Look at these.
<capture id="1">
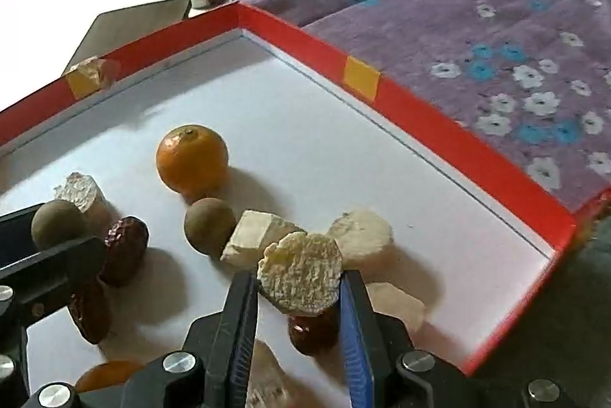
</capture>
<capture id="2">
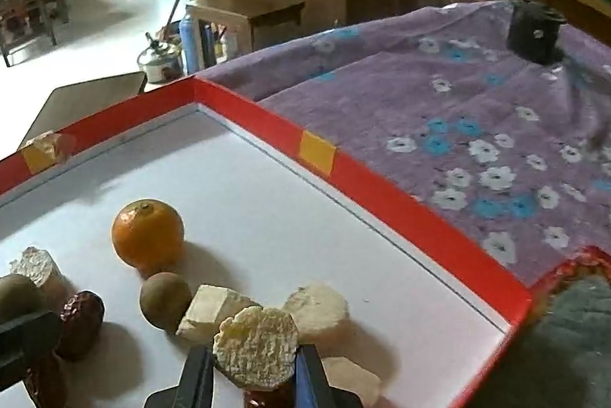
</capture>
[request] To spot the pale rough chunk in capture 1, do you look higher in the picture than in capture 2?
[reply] yes
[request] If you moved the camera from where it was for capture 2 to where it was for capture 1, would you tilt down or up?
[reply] down
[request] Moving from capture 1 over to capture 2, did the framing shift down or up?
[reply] up
